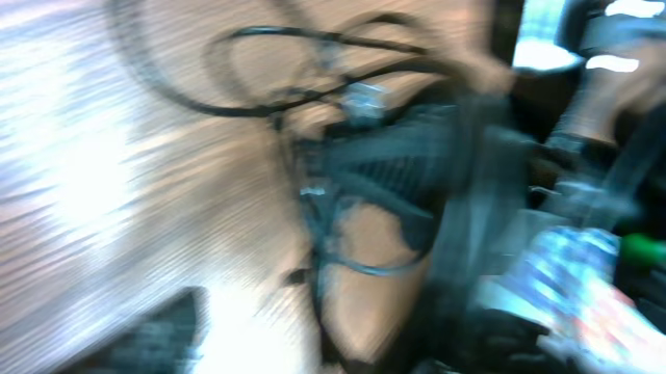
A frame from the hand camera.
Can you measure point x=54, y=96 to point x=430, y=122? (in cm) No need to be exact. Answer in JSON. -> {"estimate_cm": 25}
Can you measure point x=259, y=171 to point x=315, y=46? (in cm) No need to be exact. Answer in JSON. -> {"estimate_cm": 16}
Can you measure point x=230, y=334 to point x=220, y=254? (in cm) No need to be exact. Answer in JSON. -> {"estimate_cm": 8}
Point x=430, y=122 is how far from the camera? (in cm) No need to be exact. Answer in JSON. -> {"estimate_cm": 15}
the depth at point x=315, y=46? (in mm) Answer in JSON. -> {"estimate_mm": 385}
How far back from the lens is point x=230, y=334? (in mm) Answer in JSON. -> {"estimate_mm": 309}
